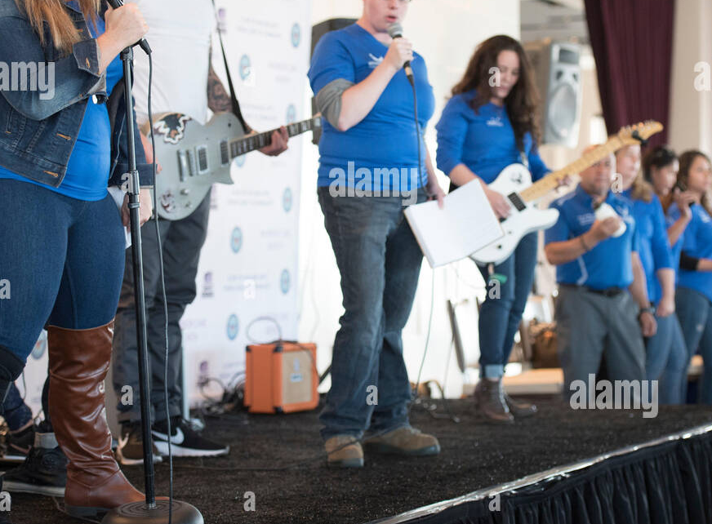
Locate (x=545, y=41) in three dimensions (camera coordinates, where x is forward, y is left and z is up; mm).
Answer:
(8384, -1437, 1679)

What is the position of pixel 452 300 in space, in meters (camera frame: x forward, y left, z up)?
(6.81, -0.59, -0.24)

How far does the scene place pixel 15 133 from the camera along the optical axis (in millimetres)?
1964

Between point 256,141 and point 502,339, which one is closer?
point 256,141

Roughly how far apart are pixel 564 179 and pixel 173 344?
6.15ft

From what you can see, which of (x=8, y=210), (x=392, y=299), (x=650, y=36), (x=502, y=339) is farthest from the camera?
(x=650, y=36)

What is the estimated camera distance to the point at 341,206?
3070mm

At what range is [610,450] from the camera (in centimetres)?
333

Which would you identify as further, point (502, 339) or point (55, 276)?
point (502, 339)

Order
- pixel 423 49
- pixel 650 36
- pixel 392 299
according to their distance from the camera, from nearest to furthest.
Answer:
pixel 392 299
pixel 423 49
pixel 650 36

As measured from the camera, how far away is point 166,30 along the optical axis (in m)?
3.20

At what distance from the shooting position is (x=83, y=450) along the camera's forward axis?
2.23m

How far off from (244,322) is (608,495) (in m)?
2.37

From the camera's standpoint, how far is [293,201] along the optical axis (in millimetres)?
5350

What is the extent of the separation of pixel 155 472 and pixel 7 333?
104 centimetres

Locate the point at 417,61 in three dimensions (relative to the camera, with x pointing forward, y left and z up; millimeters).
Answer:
(3341, -186, 606)

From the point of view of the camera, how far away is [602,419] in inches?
163

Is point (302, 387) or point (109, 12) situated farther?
point (302, 387)

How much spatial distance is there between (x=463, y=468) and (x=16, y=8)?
5.56 feet

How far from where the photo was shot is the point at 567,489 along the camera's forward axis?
299cm

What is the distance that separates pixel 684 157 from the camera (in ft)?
19.5

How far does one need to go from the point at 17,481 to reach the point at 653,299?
3.42 metres

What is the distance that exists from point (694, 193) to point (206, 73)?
332 cm
